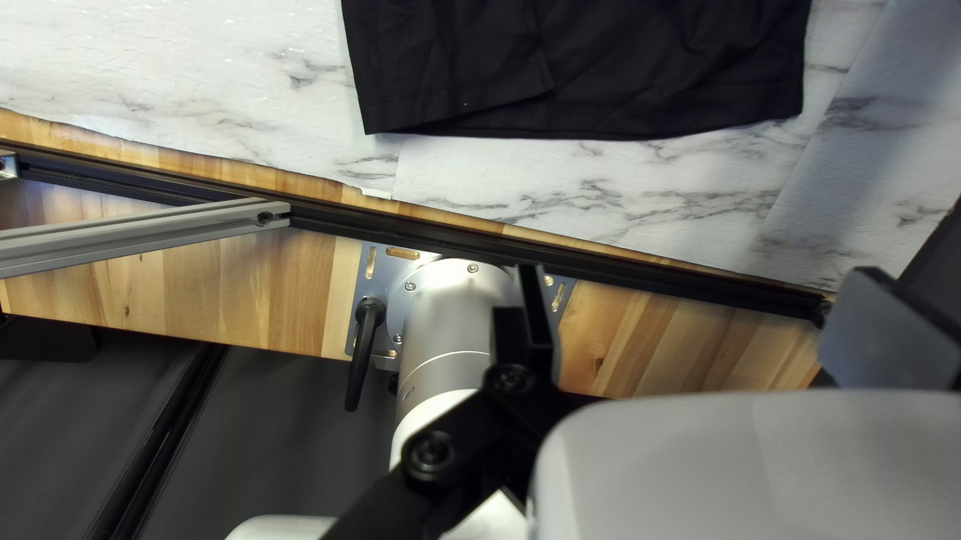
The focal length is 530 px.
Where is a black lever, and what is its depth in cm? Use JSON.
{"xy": [372, 310], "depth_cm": 45.5}
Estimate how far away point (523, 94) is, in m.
0.372
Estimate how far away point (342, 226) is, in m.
0.413
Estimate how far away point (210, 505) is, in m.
0.728
